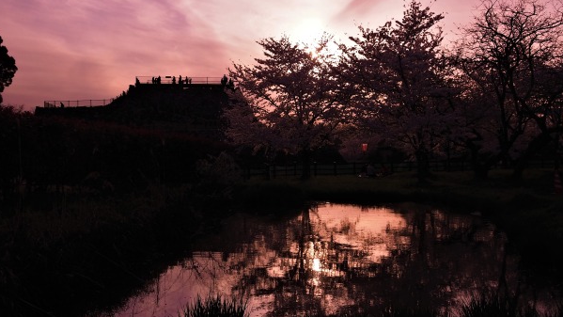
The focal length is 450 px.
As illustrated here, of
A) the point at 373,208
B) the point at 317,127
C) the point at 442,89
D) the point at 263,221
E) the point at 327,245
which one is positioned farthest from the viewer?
the point at 317,127

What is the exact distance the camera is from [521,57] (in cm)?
2443

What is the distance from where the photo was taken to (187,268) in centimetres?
1057

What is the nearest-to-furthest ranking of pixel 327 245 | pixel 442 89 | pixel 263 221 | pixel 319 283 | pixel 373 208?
pixel 319 283, pixel 327 245, pixel 263 221, pixel 373 208, pixel 442 89

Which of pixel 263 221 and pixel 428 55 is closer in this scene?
pixel 263 221

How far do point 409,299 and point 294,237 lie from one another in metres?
6.23

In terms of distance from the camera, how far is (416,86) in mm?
28182

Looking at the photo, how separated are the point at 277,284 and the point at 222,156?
16.3 m

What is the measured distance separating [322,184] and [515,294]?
19628mm

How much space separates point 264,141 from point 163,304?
2835 centimetres

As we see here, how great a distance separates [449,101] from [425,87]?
1.88m

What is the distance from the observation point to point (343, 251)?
1212 centimetres

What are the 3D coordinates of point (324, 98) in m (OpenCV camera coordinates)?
(3.46, -4.81, 35.90)

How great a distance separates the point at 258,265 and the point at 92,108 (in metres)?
71.3

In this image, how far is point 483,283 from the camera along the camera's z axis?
30.3 ft

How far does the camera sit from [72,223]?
32.7 ft

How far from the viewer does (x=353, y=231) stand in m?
14.9

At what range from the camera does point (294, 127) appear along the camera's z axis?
35980 mm

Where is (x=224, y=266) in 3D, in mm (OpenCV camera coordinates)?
(-1372, 2586, 10722)

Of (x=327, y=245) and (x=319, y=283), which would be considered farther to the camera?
(x=327, y=245)

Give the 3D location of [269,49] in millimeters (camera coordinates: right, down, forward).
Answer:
(-1030, -9194, 37838)

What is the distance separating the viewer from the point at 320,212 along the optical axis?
19983 millimetres

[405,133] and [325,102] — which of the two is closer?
[405,133]
